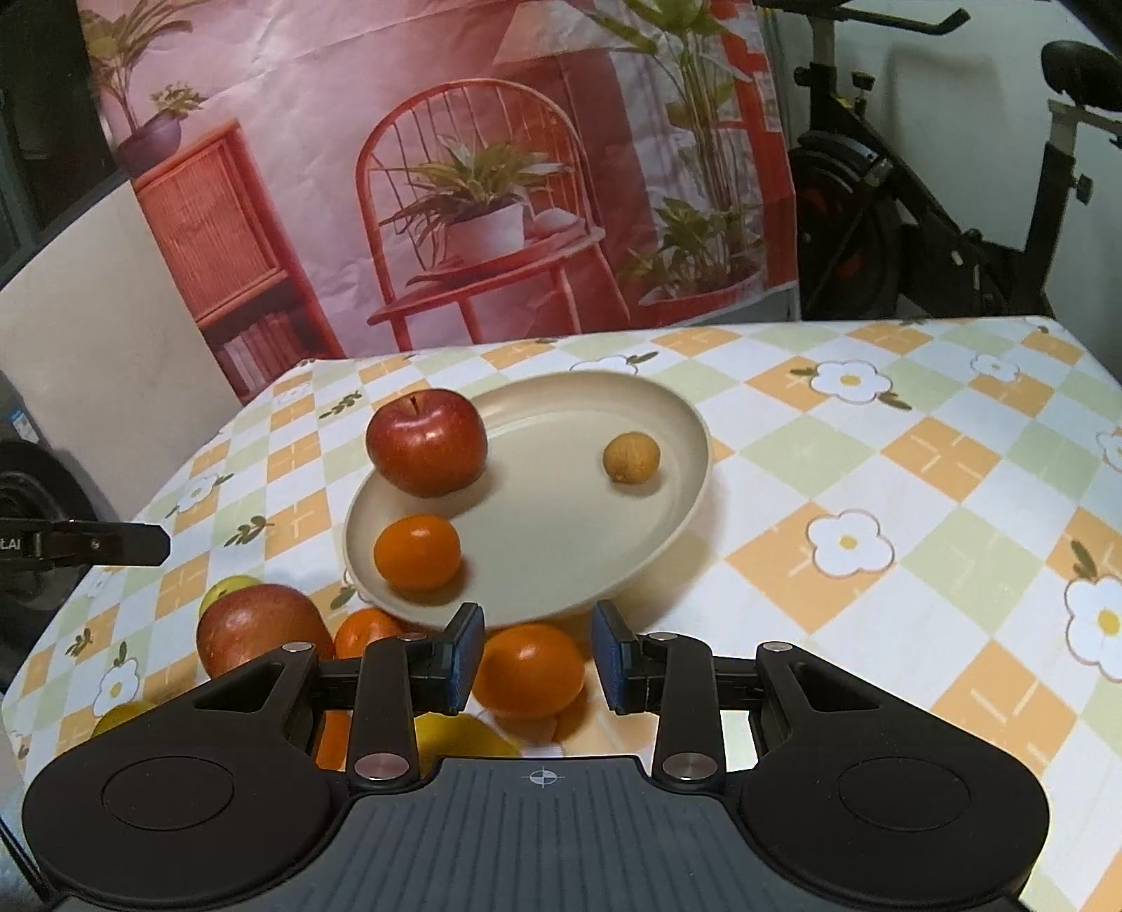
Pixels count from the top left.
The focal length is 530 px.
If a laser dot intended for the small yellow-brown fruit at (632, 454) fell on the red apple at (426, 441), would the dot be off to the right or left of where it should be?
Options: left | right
left
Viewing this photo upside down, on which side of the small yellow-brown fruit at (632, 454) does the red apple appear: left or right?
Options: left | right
right
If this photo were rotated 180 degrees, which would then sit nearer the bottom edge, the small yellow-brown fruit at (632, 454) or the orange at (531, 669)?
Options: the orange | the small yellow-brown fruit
the small yellow-brown fruit
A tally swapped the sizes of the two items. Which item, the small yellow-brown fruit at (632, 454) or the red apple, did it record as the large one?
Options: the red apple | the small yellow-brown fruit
the small yellow-brown fruit
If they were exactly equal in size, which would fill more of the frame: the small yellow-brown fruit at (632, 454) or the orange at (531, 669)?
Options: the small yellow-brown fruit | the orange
the orange
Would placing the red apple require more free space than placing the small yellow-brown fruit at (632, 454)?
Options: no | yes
yes
